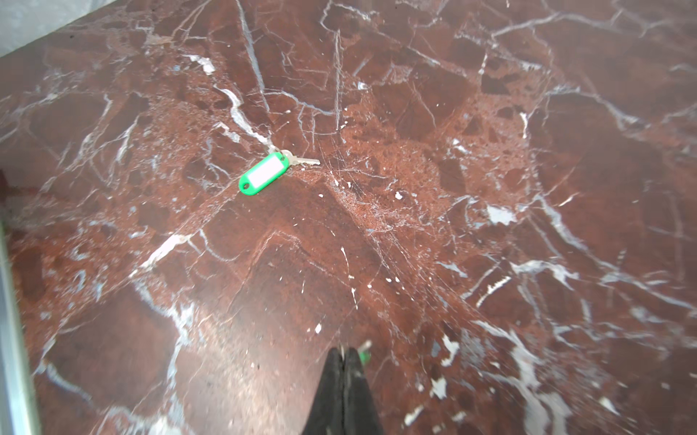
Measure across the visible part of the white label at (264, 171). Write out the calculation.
Real size ≈ 3.2 cm
Edges: (250, 182), (280, 161)
Size in pixels = sqrt((280 - 250)^2 + (182 - 161)^2) = 37 px
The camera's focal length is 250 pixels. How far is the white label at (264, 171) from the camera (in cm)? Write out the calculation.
Distance = focal length * real size / size in pixels = 250 * 3.2 / 37 = 21.6 cm
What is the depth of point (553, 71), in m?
0.240
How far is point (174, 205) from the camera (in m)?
0.218
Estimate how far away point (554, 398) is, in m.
0.146
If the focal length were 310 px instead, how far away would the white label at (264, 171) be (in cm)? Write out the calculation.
Distance = focal length * real size / size in pixels = 310 * 3.2 / 37 = 26.8 cm
